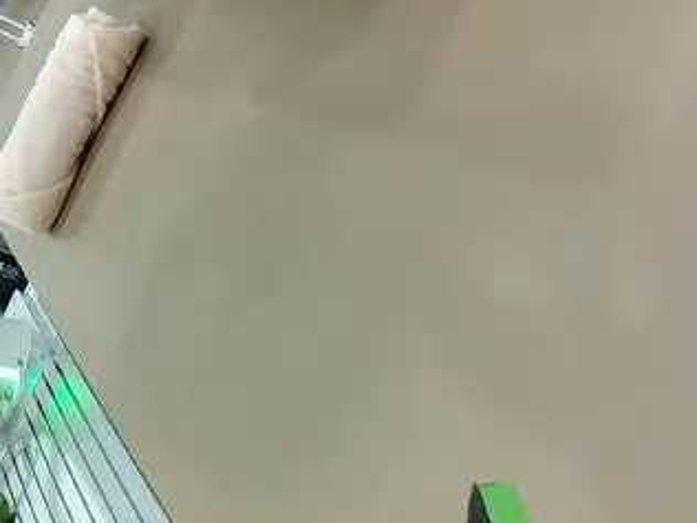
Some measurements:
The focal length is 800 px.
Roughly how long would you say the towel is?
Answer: 21.6 cm
